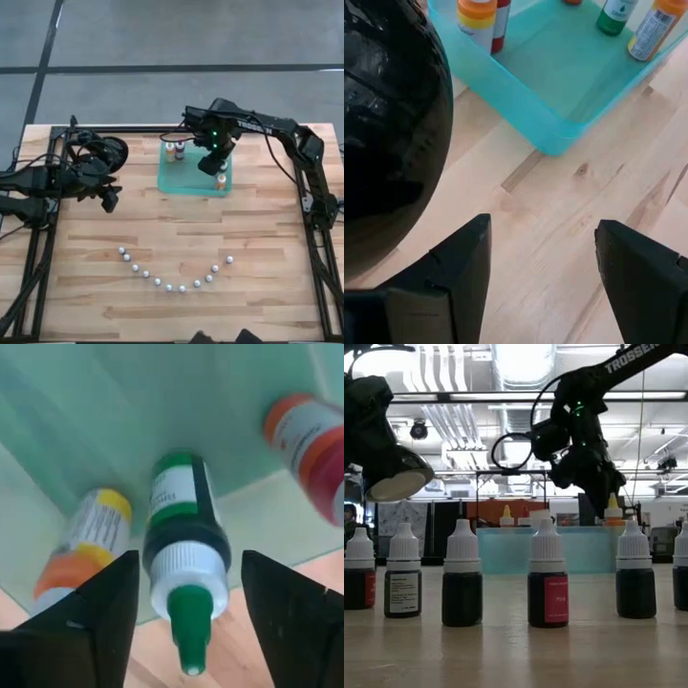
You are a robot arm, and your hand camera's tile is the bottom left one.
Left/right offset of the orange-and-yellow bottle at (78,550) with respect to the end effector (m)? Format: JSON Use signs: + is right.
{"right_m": -0.050}
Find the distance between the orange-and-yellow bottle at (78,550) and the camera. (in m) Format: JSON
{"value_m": 0.136}
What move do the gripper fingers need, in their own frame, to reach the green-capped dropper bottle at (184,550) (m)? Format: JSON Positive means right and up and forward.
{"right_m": -0.005, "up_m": 0.011, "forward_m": -0.007}
